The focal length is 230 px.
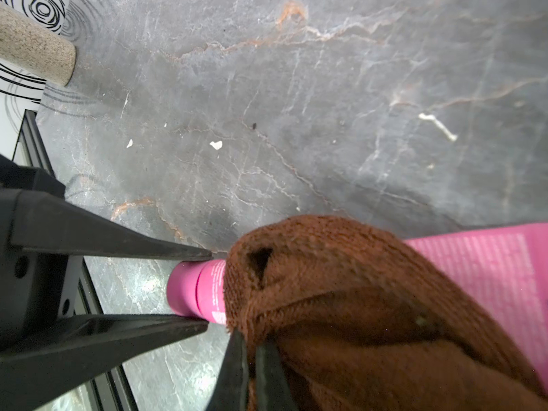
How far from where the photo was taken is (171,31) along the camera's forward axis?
0.629 feet

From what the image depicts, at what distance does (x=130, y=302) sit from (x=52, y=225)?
0.442 ft

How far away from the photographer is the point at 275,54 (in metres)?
0.14

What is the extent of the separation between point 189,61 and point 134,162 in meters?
0.10

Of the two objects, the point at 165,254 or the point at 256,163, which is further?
the point at 256,163

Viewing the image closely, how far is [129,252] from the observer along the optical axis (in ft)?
0.31

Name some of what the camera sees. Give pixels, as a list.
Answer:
- brown cloth [355,302]

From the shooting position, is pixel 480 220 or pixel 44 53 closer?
pixel 480 220

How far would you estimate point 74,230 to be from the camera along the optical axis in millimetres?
81

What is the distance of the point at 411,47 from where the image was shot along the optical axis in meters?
0.10

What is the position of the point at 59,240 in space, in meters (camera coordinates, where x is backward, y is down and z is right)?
(-0.078, 0.012, -0.081)

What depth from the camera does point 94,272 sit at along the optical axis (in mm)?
223

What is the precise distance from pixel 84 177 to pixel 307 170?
0.28 metres

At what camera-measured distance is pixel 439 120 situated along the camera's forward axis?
0.10m

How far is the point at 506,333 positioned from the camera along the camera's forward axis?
6.9 centimetres

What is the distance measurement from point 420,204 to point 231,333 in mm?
87

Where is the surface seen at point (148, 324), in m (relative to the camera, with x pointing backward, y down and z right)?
(-0.098, 0.050, -0.057)

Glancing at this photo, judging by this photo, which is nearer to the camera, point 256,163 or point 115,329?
point 115,329
